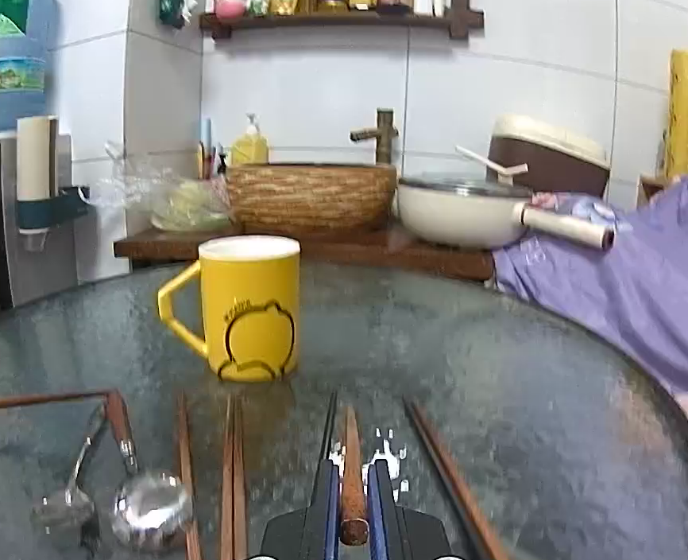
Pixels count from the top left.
farther object (the spot at (x=223, y=539) | the spot at (x=389, y=115)) - the spot at (x=389, y=115)
nearer the camera, the spot at (x=116, y=499) or the spot at (x=21, y=459) - the spot at (x=116, y=499)
the spot at (x=499, y=359) depth - 17.9 inches
viewer distance to the spot at (x=462, y=68) - 48.8 inches
real distance the spot at (x=116, y=499) to the spot at (x=462, y=68) - 51.8 inches
the spot at (x=204, y=278) range from camera - 15.4 inches
